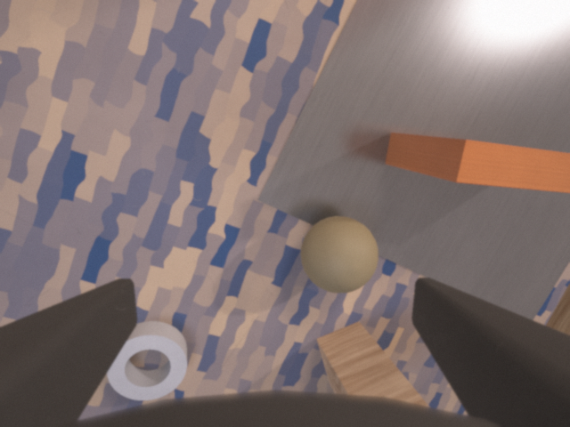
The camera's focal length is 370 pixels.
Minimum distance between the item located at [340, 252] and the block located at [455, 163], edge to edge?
51 millimeters
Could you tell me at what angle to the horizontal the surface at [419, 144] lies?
90 degrees
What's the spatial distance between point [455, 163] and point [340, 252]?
89 millimeters
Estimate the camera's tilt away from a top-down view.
21 degrees
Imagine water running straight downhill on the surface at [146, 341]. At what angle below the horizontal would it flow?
0 degrees
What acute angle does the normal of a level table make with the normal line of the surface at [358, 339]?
90 degrees
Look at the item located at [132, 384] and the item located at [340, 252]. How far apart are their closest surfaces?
107 millimeters
